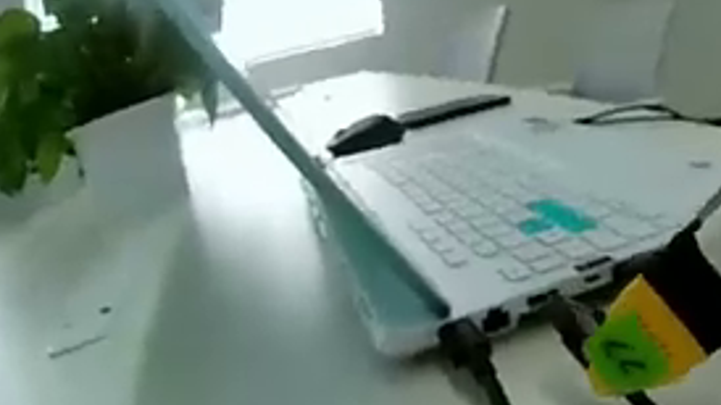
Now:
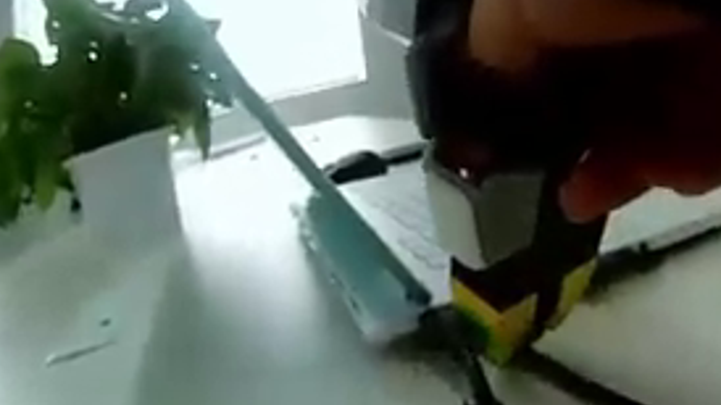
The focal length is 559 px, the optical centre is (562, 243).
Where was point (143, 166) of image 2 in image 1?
[147, 132]
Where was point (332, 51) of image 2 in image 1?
[346, 5]
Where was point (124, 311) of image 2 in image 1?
[125, 298]
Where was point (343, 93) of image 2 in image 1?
[359, 47]
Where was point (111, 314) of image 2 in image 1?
[112, 301]
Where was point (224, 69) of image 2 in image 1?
[211, 54]
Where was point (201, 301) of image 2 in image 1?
[207, 272]
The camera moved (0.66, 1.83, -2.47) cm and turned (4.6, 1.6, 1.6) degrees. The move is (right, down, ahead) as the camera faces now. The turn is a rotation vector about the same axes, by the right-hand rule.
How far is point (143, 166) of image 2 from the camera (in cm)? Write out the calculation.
In image 1: (147, 132)
Lens distortion: too large to triangulate
Depth ≈ 54.3 cm
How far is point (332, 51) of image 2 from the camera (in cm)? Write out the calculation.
In image 1: (346, 5)
Lens distortion: too large to triangulate
Depth ≈ 241.4 cm
